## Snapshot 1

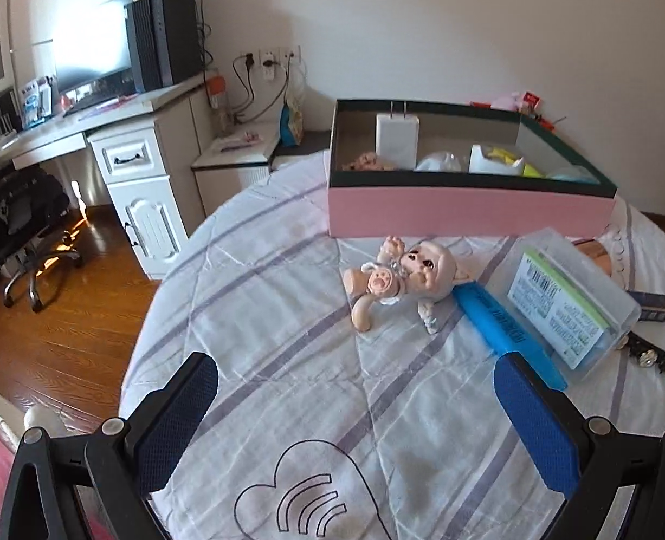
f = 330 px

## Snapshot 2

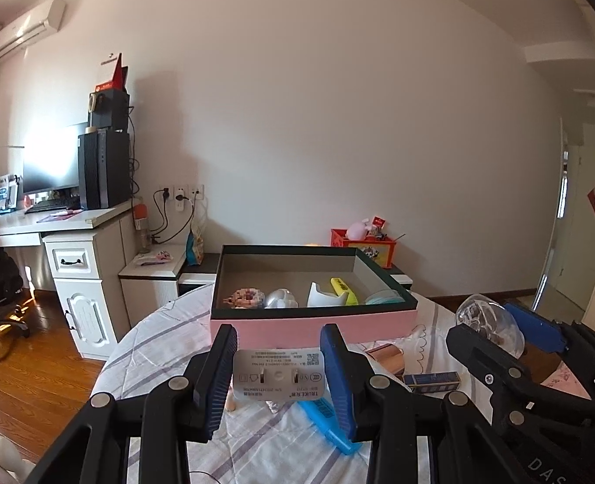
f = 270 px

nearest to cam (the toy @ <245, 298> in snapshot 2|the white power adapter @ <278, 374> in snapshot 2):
The white power adapter
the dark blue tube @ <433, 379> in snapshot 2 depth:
10.0 inches
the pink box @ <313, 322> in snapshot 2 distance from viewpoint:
12.5 inches
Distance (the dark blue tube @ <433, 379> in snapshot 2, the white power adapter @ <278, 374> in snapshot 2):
10.0 inches
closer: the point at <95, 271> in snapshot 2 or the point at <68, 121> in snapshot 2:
The point at <95, 271> in snapshot 2
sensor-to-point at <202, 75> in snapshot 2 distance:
47.4 inches
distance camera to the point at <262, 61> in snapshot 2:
48.9 inches
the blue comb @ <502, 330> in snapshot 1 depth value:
7.0 inches
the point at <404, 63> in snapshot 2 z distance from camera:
53.8 inches
